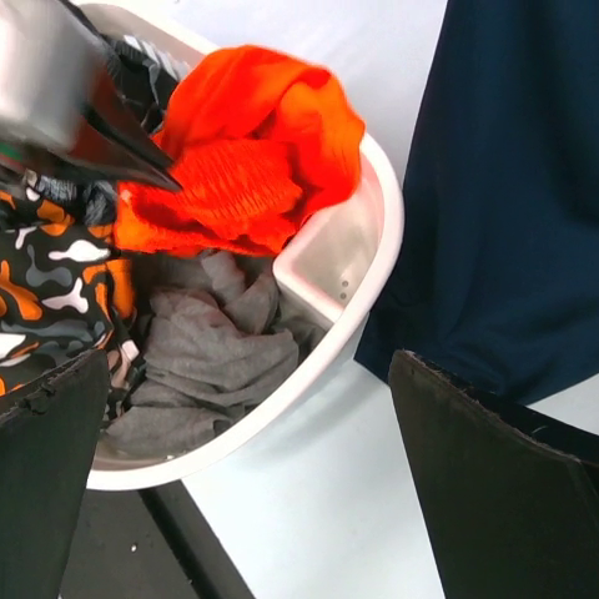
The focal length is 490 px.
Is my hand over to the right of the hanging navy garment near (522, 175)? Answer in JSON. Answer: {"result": false}
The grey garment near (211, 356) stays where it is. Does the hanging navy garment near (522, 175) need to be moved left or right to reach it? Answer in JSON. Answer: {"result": "left"}
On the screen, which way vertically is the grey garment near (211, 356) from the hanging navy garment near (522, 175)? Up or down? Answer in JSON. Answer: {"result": "down"}
